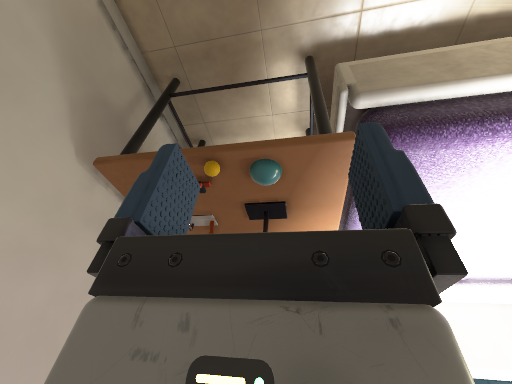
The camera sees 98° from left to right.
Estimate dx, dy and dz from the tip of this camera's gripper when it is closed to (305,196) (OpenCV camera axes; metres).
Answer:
(0.196, 0.037, 0.776)

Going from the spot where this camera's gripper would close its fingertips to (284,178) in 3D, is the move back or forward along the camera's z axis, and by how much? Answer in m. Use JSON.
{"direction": "forward", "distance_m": 0.704}

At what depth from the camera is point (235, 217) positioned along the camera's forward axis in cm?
106.3

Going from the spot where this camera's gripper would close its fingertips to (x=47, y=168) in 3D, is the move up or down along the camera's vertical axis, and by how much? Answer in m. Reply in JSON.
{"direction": "up", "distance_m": 0.062}

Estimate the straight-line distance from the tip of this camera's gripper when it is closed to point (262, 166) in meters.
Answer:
0.633

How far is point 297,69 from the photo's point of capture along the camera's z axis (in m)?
1.265

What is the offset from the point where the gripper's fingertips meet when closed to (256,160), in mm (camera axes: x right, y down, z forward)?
(-4, -91, 644)

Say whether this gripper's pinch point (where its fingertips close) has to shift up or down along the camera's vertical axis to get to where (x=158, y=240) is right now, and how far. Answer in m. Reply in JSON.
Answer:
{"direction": "down", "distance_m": 0.035}

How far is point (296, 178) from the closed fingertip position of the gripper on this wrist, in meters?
0.715

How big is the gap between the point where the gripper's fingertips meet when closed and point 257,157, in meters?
0.641

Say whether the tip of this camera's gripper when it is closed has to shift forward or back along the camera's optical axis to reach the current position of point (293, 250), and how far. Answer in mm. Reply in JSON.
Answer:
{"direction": "back", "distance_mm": 66}

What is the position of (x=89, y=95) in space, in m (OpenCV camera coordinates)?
(-0.705, -0.408, 0.941)

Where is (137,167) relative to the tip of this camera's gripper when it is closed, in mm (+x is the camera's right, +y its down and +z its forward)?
(-455, -74, 713)

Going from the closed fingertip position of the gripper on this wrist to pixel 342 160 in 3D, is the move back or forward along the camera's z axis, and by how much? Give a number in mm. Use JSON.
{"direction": "forward", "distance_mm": 618}

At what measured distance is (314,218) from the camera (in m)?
1.023

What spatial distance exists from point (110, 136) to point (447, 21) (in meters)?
1.682

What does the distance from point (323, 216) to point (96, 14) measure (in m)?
1.369

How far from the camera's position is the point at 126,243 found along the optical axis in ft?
0.249

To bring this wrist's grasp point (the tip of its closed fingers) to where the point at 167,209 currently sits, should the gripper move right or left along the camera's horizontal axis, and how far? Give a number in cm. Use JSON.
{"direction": "left", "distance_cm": 5.0}

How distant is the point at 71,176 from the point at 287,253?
1.058 meters
